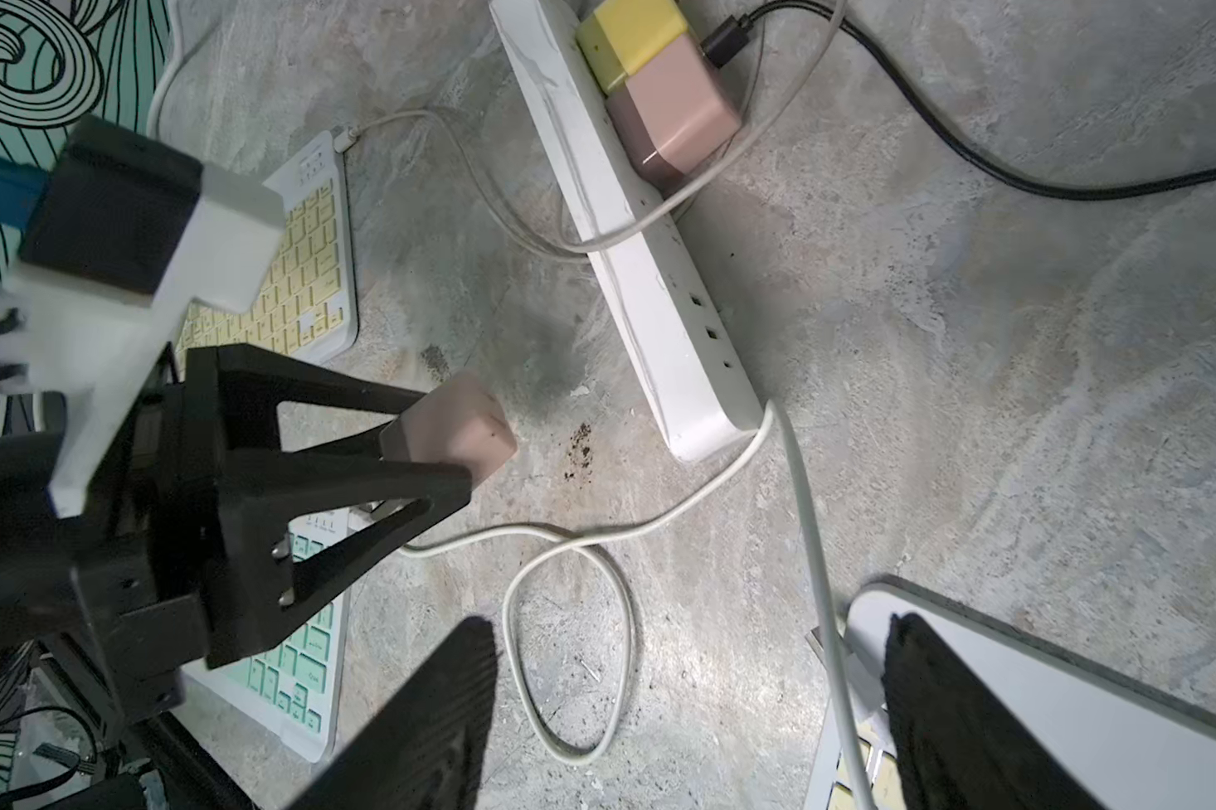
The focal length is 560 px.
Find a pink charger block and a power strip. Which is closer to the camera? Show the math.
Pink charger block: at (673, 114), depth ≈ 22.8 cm
Power strip: at (667, 318), depth ≈ 19.7 cm
Comparison: 19.7 < 22.8
Closer: power strip
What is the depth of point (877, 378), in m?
0.204
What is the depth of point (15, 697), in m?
0.552
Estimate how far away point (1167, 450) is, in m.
0.164
